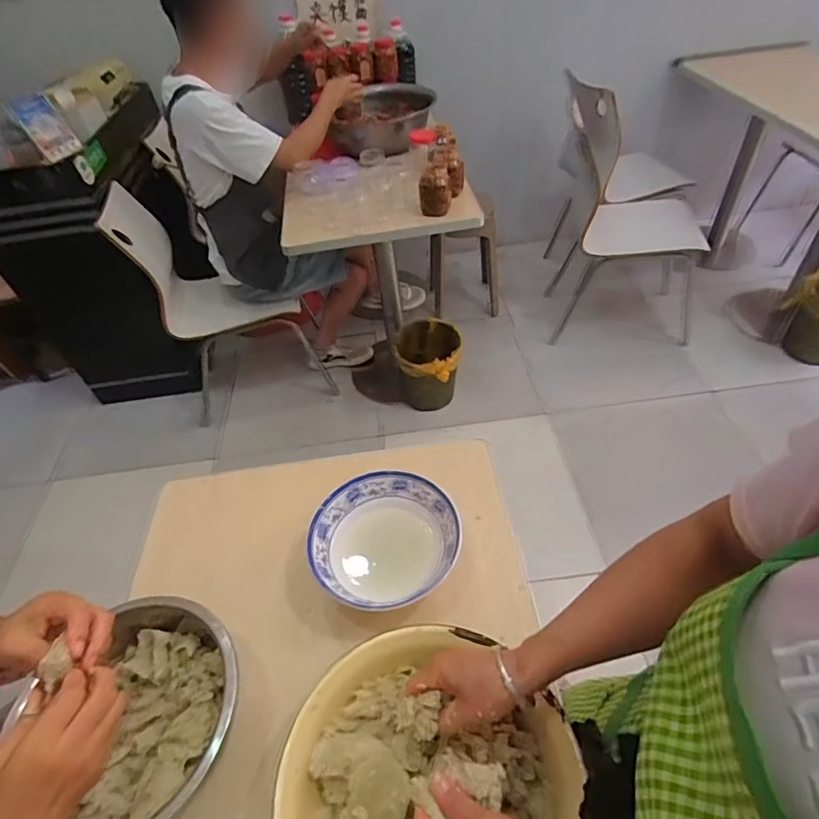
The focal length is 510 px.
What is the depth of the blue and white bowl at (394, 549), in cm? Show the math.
Endpoints: (306, 540), (461, 540)
True size ≈ 20.9 cm
Size in pixels = 461 − 306 = 155 px
Distance from the camera = focal length × true size / size in pixels = 510 × 20.9 / 155 = 68.8 cm
